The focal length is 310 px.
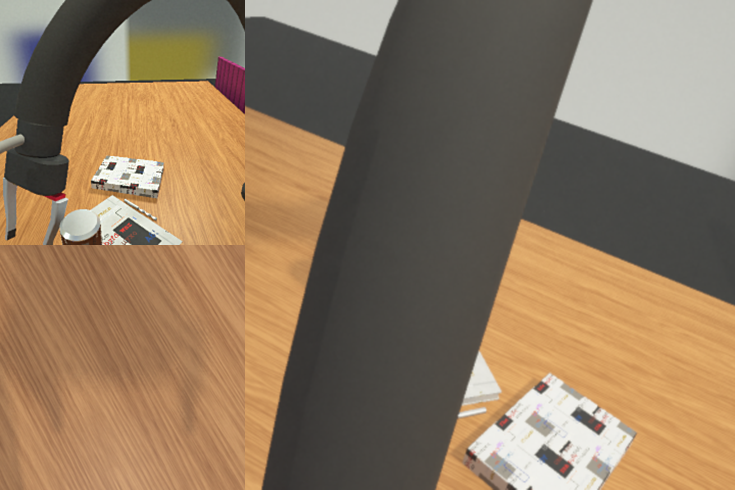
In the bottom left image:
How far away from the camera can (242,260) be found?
8.45 inches

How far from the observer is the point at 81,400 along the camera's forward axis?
0.651 ft

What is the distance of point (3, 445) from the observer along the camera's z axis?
0.20m

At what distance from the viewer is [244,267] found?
0.699 feet

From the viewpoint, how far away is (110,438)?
192mm

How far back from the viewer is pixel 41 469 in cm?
19.0

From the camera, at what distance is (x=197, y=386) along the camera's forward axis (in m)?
0.20

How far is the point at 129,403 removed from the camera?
196mm

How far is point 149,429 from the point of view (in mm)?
192
